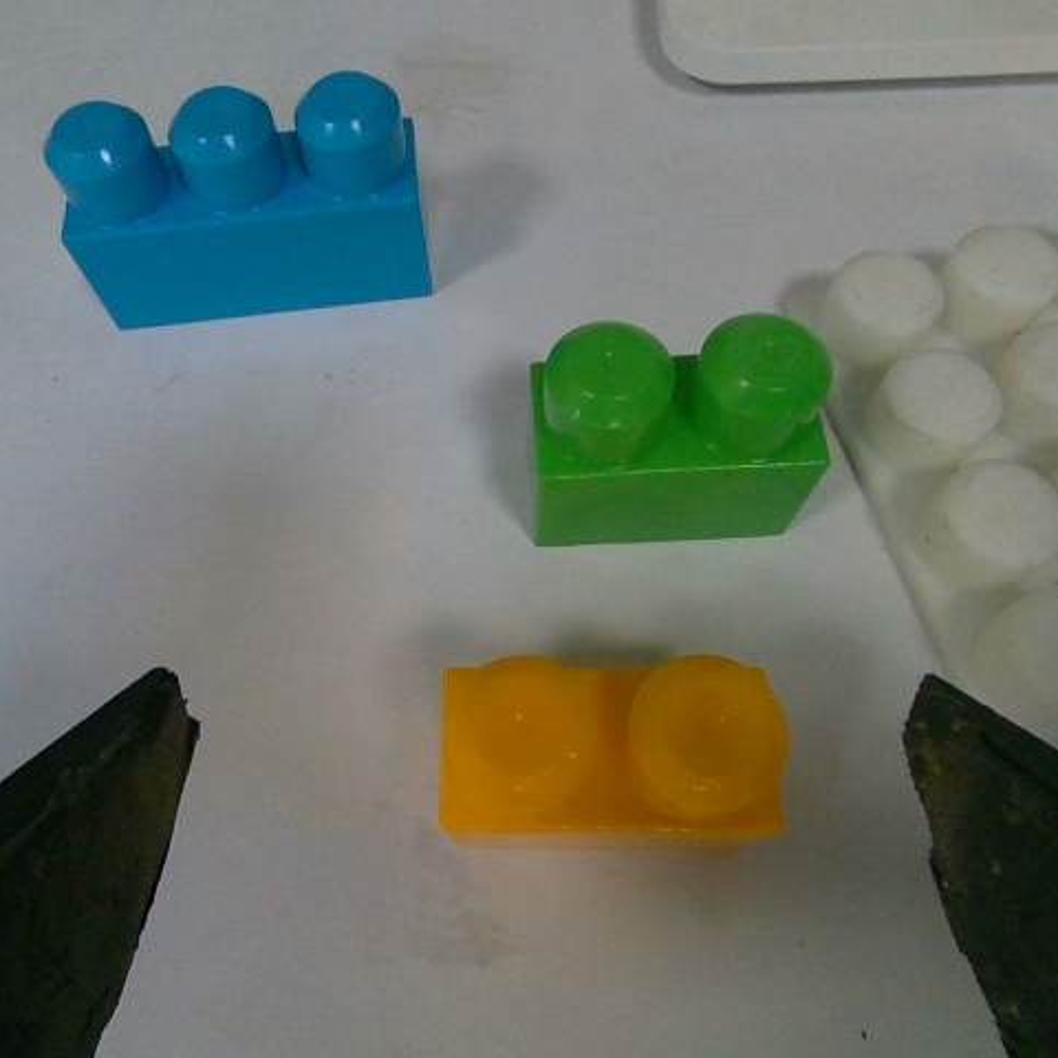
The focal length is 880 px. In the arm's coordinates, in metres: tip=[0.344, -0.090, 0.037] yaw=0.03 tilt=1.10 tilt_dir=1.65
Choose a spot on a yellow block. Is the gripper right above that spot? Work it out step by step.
Yellow block: at (616, 750)
Spot straight below the gripper: (536, 845)
Error right in the picture ≈ 0.014 m
Error up in the picture ≈ 0.014 m
Picture right, in the arm's axes = (cos(yaw), sin(yaw)) = (cos(0.03), sin(0.03)) = (1.000, 0.030)
Picture up, in the arm's axes = (-sin(yaw), cos(yaw)) = (-0.030, 1.000)
Move = error right · picture right + error up · picture up = 0.014 · (1.000, 0.030) + 0.014 · (-0.030, 1.000) = (0.014, 0.014) m
New position = tip + move = (0.344, -0.090) + (0.014, 0.014) = (0.358, -0.076) m
Distance to move = √(0.014² + 0.014²) = 0.01980 m
Lined up (within 0.02 m)? 0.01980 < 0.02, so yes
